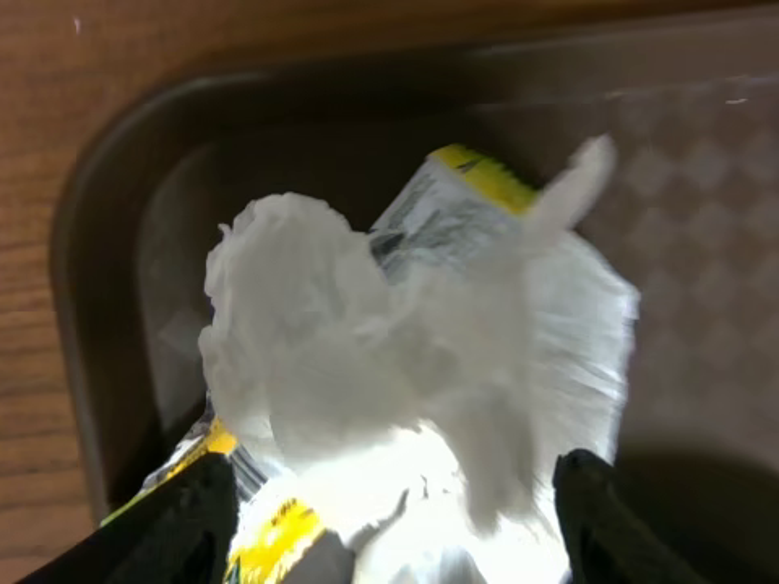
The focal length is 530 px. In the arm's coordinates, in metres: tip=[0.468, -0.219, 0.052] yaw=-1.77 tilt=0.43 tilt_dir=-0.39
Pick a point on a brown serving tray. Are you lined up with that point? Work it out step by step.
Brown serving tray: at (778, 244)
Spot straight below the gripper: (382, 461)
Error right in the image ≈ 0.118 m
Error up in the image ≈ 0.046 m
Image right, in the arm's axes = (cos(yaw), sin(yaw)) = (cos(-1.77), sin(-1.77)) = (-0.198, -0.980)
Image up, in the arm's axes = (-sin(yaw), cos(yaw)) = (0.980, -0.198)
Move = error right · image right + error up · image up = 0.118 · (-0.198, -0.980) + 0.046 · (0.980, -0.198) = (0.022, -0.125) m
Goal = tip + move = (0.468, -0.219) + (0.022, -0.125) = (0.490, -0.344) m
Length of the move = √(0.022² + (-0.125)²) = 0.127 m
Lined up (within 0.02 m)? 0.127 ≥ 0.02, so no
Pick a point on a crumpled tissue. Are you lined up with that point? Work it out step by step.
Crumpled tissue: at (388, 373)
Spot straight below the gripper: (382, 461)
Error right in the image ≈ 0.002 m
Error up in the image ≈ 0.018 m
Image right, in the arm's axes = (cos(yaw), sin(yaw)) = (cos(-1.77), sin(-1.77)) = (-0.198, -0.980)
Image up, in the arm's axes = (-sin(yaw), cos(yaw)) = (0.980, -0.198)
Move = error right · image right + error up · image up = 0.002 · (-0.198, -0.980) + 0.018 · (0.980, -0.198) = (0.017, -0.006) m
Goal = tip + move = (0.468, -0.219) + (0.017, -0.006) = (0.485, -0.225) m
Length of the move = √(0.017² + (-0.006)²) = 0.018 m
Lined up (within 0.02 m)? 0.018 < 0.02, so yes
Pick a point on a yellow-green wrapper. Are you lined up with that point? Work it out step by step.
Yellow-green wrapper: at (468, 171)
Spot straight below the gripper: (382, 461)
Error right in the image ≈ 0.024 m
Error up in the image ≈ 0.064 m
Image right, in the arm's axes = (cos(yaw), sin(yaw)) = (cos(-1.77), sin(-1.77)) = (-0.198, -0.980)
Image up, in the arm's axes = (-sin(yaw), cos(yaw)) = (0.980, -0.198)
Move = error right · image right + error up · image up = 0.024 · (-0.198, -0.980) + 0.064 · (0.980, -0.198) = (0.058, -0.036) m
Goal = tip + move = (0.468, -0.219) + (0.058, -0.036) = (0.526, -0.255) m
Length of the move = √(0.058² + (-0.036)²) = 0.068 m
Lined up (within 0.02 m)? 0.068 ≥ 0.02, so no
